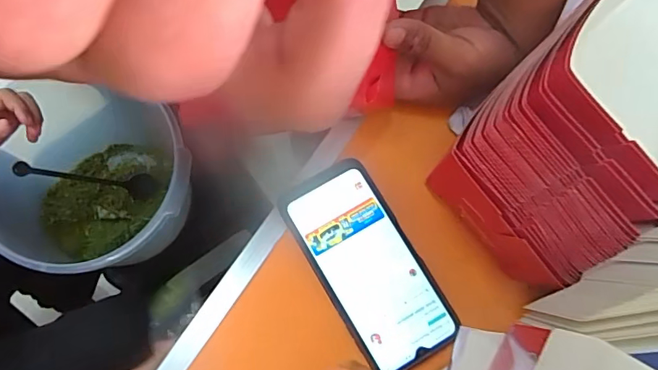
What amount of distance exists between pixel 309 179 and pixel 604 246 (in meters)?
0.213

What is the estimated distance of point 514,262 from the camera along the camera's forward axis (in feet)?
1.240

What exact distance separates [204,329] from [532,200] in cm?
25.7

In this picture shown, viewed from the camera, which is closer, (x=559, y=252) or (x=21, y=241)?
(x=559, y=252)

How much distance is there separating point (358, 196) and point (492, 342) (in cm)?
16.7

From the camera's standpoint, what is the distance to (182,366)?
35.0 cm

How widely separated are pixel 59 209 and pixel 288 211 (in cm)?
44.6

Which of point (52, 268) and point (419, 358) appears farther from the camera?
point (52, 268)

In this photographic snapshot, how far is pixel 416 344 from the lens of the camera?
367 mm

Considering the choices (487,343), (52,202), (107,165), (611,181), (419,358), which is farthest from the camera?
(107,165)

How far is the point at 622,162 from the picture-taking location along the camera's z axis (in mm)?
326

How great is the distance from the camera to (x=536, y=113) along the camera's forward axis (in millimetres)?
330

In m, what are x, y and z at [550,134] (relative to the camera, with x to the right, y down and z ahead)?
(0.144, -0.032, 0.330)

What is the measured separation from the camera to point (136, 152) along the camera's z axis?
75.5 centimetres

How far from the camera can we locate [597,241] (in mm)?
328

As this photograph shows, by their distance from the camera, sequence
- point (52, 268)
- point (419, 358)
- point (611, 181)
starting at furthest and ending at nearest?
1. point (52, 268)
2. point (419, 358)
3. point (611, 181)

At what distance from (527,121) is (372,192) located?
12.2cm

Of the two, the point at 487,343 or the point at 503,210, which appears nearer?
the point at 487,343

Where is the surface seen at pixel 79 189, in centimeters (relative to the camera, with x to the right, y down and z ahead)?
(-37.9, 0.8, 69.2)

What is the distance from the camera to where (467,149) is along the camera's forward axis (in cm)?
34.6

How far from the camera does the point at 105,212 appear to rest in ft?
2.255

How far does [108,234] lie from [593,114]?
610 millimetres

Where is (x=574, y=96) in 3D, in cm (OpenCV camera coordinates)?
(15.8, -5.7, 32.9)
